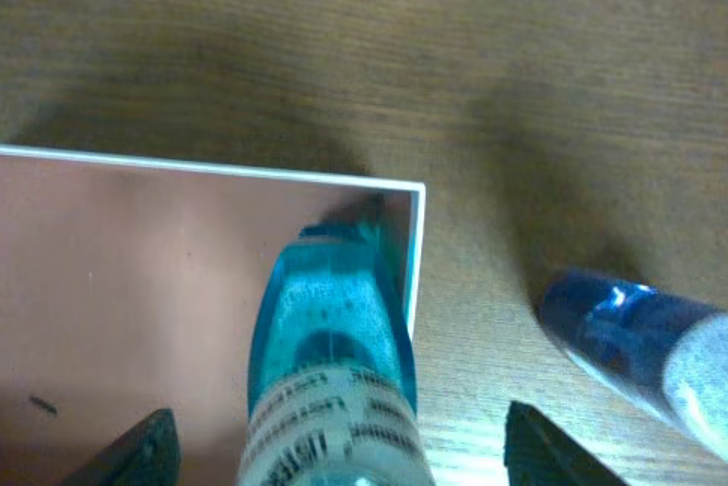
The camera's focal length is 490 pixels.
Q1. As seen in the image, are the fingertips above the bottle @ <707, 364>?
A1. no

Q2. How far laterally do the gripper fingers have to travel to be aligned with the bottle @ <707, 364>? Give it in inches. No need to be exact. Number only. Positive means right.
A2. +5

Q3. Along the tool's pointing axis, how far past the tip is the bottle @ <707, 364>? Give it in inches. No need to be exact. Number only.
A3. 2

